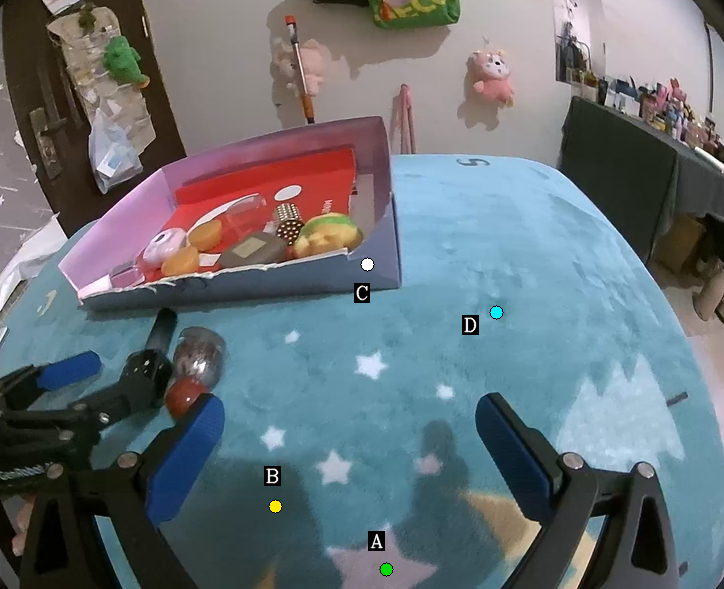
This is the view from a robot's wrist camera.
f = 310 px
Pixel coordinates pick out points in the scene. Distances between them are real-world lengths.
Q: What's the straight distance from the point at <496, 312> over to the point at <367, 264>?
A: roughly 0.084 m
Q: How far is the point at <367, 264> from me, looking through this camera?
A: roughly 0.179 m
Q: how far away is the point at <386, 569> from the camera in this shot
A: roughly 0.085 m
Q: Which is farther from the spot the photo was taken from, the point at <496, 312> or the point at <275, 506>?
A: the point at <496, 312>
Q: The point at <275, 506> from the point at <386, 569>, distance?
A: roughly 0.056 m
